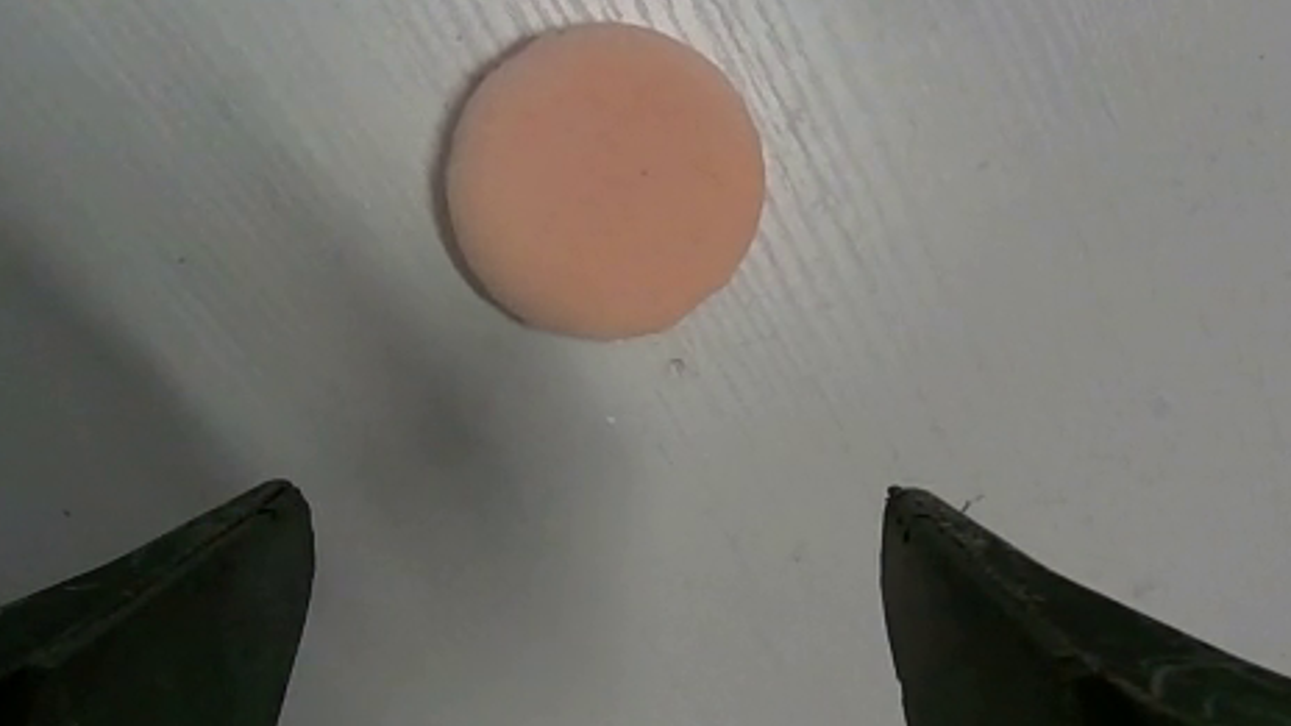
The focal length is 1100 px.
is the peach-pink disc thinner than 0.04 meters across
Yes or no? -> no
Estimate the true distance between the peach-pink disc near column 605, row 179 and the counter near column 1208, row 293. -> The distance of the peach-pink disc from the counter is about 0.152 meters.
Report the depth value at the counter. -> The counter has a depth from the camera of 0.256 meters.
